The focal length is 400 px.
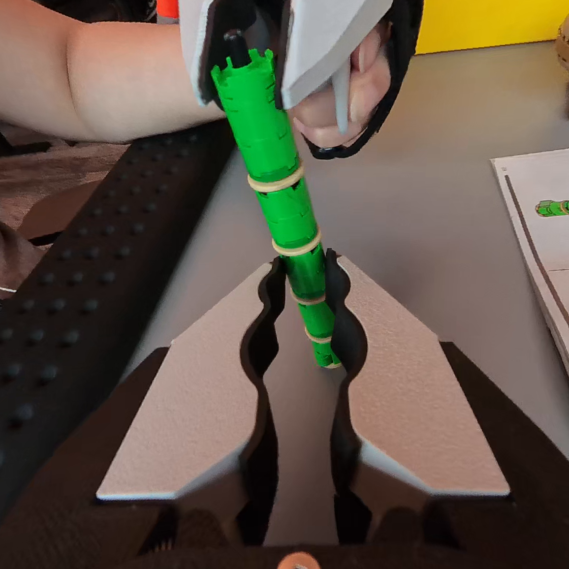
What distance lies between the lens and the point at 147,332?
0.773 ft

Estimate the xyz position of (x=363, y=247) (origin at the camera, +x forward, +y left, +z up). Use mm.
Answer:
(236, -49, 21)

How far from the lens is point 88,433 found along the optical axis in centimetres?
7.5

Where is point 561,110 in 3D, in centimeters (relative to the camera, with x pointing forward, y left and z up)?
(27.4, -19.6, 12.2)

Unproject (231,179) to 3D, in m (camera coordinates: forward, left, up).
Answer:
(0.322, 0.040, 0.082)

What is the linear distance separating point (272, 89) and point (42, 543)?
0.100m

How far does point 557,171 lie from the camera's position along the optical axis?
235 millimetres

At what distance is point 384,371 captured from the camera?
0.281 feet

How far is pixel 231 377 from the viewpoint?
0.086 metres

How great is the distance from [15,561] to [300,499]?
11.7cm

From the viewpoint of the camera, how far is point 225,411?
0.078 metres

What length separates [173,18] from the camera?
1116mm

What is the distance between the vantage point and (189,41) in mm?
109

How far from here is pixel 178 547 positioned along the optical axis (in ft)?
0.184
